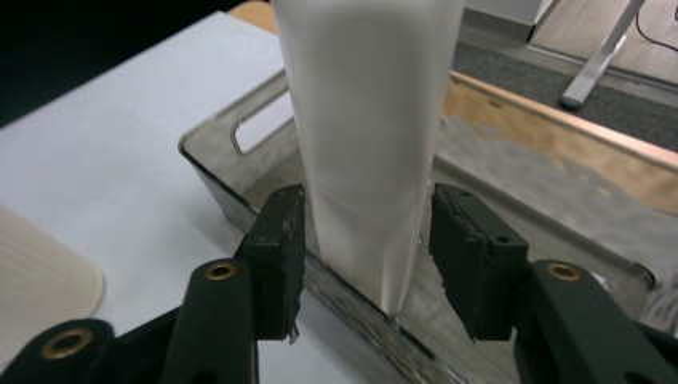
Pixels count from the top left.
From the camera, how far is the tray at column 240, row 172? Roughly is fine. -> 26 centimeters.
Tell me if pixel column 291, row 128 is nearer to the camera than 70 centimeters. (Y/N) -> Y.
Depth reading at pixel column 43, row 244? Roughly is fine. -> 20 centimeters.
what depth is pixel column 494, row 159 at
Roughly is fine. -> 25 centimeters.
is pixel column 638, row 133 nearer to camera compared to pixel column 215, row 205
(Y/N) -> N.
